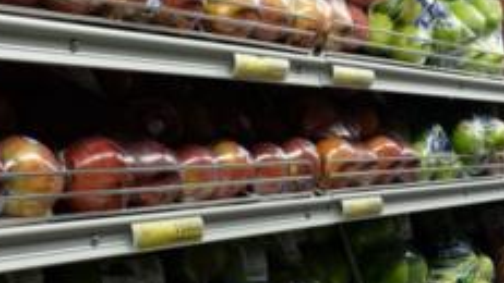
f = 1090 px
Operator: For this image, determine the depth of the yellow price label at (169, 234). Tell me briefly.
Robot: Around 100.7 cm.
